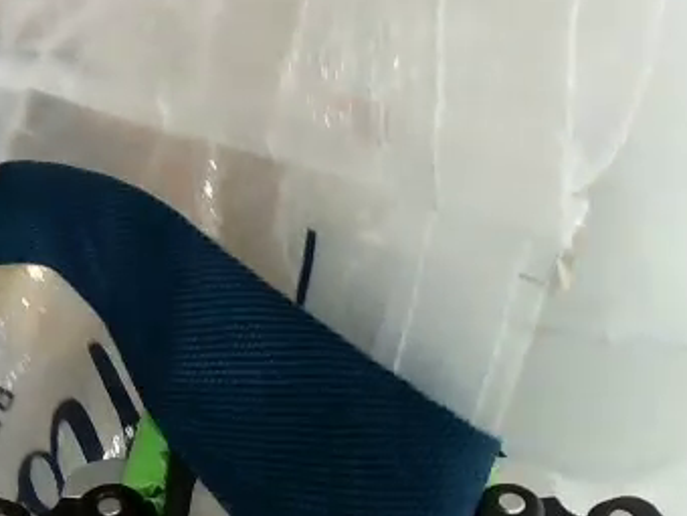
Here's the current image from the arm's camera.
Need the closer of the spot at pixel column 617, row 233 and the navy handle at column 271, row 369 to the camera. Use a full sentence. It looks like the navy handle at column 271, row 369 is nearer.
Camera-to-spot at pixel column 358, row 476 range? Tell me briefly. Roughly 4.2 in from the viewpoint.
I need to know which of the spot at pixel column 576, row 332 and the spot at pixel column 342, row 492 is farther from the camera. Tell me briefly. My answer is the spot at pixel column 576, row 332.
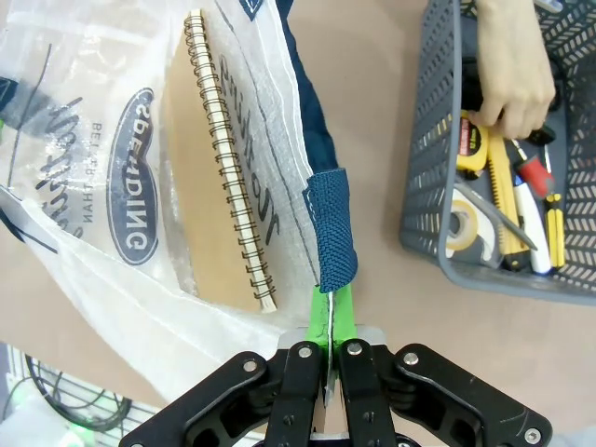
Need the closer of the grey basket at column 433, row 140 and the spot at pixel column 556, row 122 to the camera. Use a full sentence. It looks like the grey basket at column 433, row 140 is nearer.
Camera-to-spot at pixel column 112, row 417 range? Tell me briefly. Roughly 19.1 in from the viewpoint.
I need to know which of the spot at pixel column 493, row 110 and the spot at pixel column 55, row 389 is farther from the camera. Tell me briefly. My answer is the spot at pixel column 55, row 389.
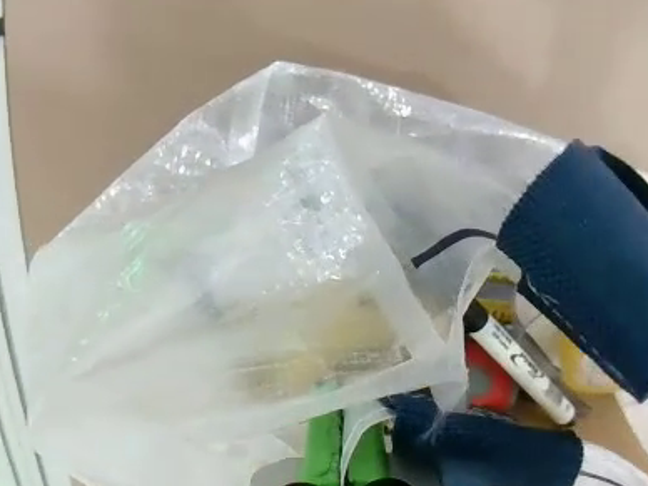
Need the closer of the spot at pixel column 600, row 81 and the spot at pixel column 20, row 44 to the camera. Use a full sentence. It looks like the spot at pixel column 20, row 44 is nearer.
Camera-to-spot at pixel column 324, row 45 range? Tell me briefly. Roughly 10.4 in from the viewpoint.
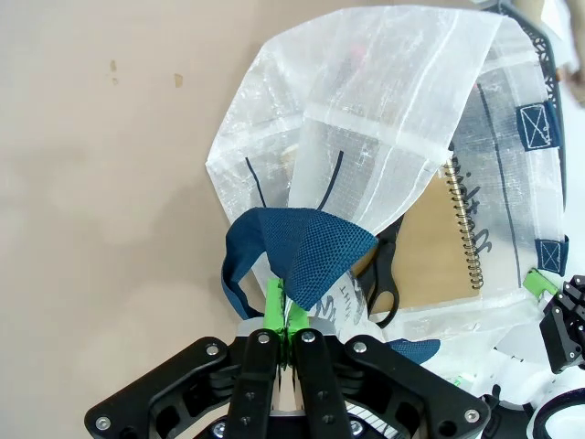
Need the closer of the notebook at column 439, row 242 and the navy handle at column 302, row 251 to the camera. Tell me briefly. It looks like the navy handle is nearer.
Camera-to-spot at pixel column 297, row 325 range? Tell me briefly. Roughly 5.0 in from the viewpoint.
